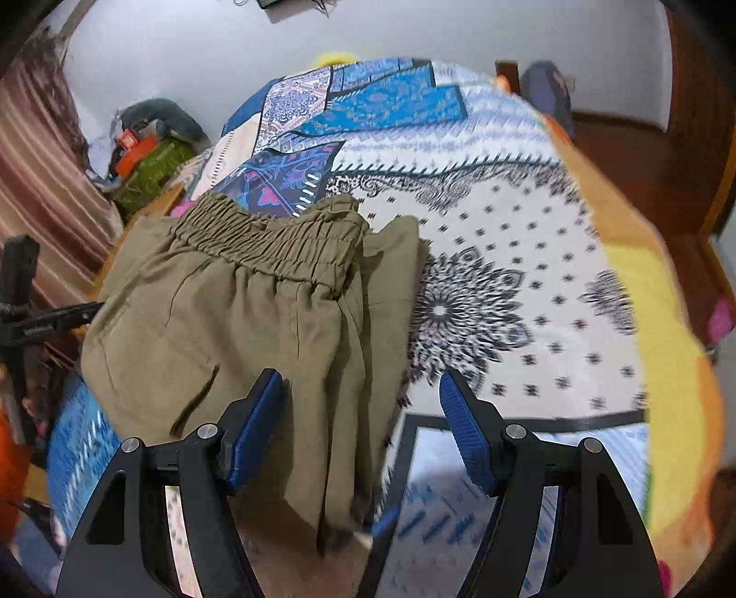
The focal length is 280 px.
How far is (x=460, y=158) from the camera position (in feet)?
0.763

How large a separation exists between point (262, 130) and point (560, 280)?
63.7 cm

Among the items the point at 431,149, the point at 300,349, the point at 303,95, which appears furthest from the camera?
the point at 303,95

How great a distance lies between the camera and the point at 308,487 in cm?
9.1

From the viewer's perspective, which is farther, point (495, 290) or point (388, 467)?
point (495, 290)

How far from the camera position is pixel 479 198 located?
0.663 feet

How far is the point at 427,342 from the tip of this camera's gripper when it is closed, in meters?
0.046

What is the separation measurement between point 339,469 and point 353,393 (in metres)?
0.035

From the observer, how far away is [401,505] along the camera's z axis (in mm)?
94

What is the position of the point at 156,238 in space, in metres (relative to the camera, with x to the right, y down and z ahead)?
(-0.217, -0.071, 0.241)

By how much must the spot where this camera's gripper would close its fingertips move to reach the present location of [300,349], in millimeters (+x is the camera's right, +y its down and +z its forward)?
(-29, -16, 0)

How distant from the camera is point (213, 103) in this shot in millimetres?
1185

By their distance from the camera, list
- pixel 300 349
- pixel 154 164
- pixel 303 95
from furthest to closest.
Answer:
pixel 154 164 > pixel 303 95 > pixel 300 349

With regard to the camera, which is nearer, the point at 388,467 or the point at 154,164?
the point at 388,467

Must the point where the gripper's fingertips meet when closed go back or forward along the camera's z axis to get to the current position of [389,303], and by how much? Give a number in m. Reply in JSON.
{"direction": "forward", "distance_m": 0.024}

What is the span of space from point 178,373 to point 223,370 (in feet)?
0.092

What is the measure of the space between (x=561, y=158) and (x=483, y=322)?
19.4 centimetres

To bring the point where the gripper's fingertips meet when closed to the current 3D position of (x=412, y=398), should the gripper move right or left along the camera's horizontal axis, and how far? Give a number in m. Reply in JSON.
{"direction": "right", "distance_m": 0.025}

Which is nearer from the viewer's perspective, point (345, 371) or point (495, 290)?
point (345, 371)

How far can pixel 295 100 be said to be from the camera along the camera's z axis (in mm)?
515

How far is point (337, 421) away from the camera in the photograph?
0.112 metres

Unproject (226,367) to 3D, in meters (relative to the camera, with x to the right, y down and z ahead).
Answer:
(-0.064, 0.030, 0.124)

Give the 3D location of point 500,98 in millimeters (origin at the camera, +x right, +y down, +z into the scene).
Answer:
(187, -274, 270)

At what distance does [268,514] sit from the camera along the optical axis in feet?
0.275

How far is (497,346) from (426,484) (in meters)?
0.079

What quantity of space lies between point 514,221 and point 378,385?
0.152 meters

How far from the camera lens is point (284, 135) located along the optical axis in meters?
0.326
